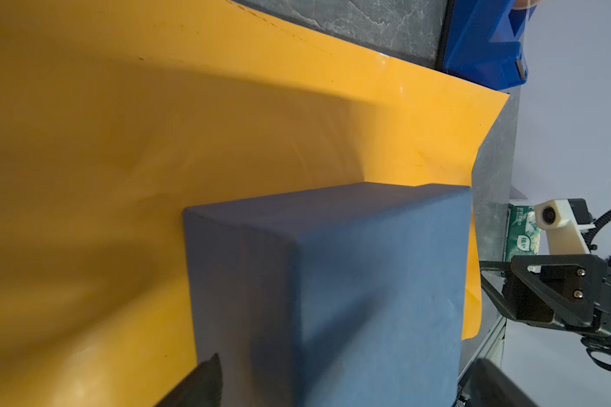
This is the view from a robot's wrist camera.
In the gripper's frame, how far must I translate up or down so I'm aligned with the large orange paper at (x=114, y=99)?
up: 75 mm
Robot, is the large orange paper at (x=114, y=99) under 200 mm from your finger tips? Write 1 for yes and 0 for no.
1
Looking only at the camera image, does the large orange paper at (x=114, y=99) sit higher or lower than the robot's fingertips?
higher
